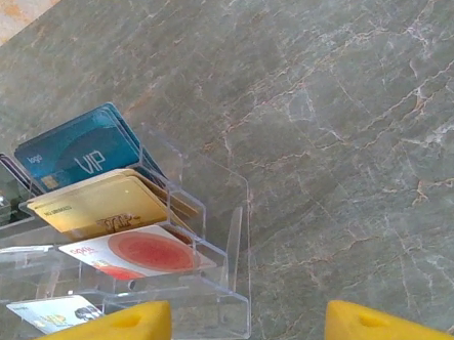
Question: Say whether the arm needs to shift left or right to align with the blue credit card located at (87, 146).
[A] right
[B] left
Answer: B

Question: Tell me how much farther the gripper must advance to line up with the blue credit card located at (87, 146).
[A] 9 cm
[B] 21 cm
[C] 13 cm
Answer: C

